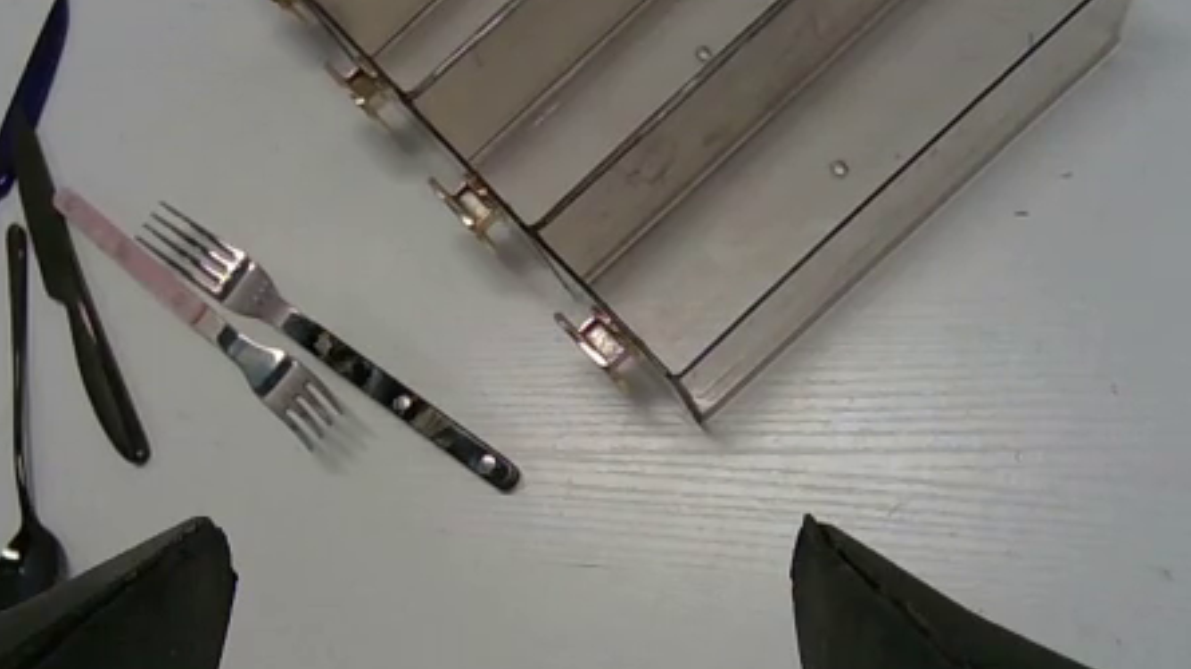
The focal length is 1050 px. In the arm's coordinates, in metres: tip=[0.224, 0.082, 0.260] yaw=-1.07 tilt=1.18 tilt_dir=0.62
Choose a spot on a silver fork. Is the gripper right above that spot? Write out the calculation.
Silver fork: pixel (218, 268)
Going straight down, the gripper lands at: (733, 654)
Gap right in the picture ≈ -0.228 m
Gap up in the picture ≈ 0.176 m
Picture right, in the arm's axes = (cos(yaw), sin(yaw)) = (cos(-1.07), sin(-1.07)) = (0.480, -0.877)
Picture up, in the arm's axes = (-sin(yaw), cos(yaw)) = (0.877, 0.480)
Move = gap right × picture right + gap up × picture up = -0.228 × (0.480, -0.877) + 0.176 × (0.877, 0.480) = (0.045, 0.284) m
Target = tip + move = (0.224, 0.082) + (0.045, 0.284) = (0.269, 0.366) m
Length of the move = √(0.045² + 0.284²) = 0.288 m
Lined up (within 0.02 m)? 0.288 ≥ 0.02, so no
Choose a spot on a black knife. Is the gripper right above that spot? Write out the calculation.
Black knife: pixel (105, 384)
Going straight down, the gripper lands at: (733, 654)
Gap right in the picture ≈ -0.282 m
Gap up in the picture ≈ 0.125 m
Picture right, in the arm's axes = (cos(yaw), sin(yaw)) = (cos(-1.07), sin(-1.07)) = (0.480, -0.877)
Picture up, in the arm's axes = (-sin(yaw), cos(yaw)) = (0.877, 0.480)
Move = gap right × picture right + gap up × picture up = -0.282 × (0.480, -0.877) + 0.125 × (0.877, 0.480) = (-0.026, 0.307) m
Target = tip + move = (0.224, 0.082) + (-0.026, 0.307) = (0.198, 0.389) m
Length of the move = √((-0.026)² + 0.307²) = 0.308 m
Lined up (within 0.02 m)? 0.308 ≥ 0.02, so no
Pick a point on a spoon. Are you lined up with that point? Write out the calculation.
Spoon: pixel (33, 563)
Going straight down, the gripper lands at: (733, 654)
Gap right in the picture ≈ -0.307 m
Gap up in the picture ≈ 0.041 m
Picture right, in the arm's axes = (cos(yaw), sin(yaw)) = (cos(-1.07), sin(-1.07)) = (0.480, -0.877)
Picture up, in the arm's axes = (-sin(yaw), cos(yaw)) = (0.877, 0.480)
Move = gap right × picture right + gap up × picture up = -0.307 × (0.480, -0.877) + 0.041 × (0.877, 0.480) = (-0.111, 0.289) m
Target = tip + move = (0.224, 0.082) + (-0.111, 0.289) = (0.113, 0.371) m
Length of the move = √((-0.111)² + 0.289²) = 0.310 m
Lined up (within 0.02 m)? 0.310 ≥ 0.02, so no
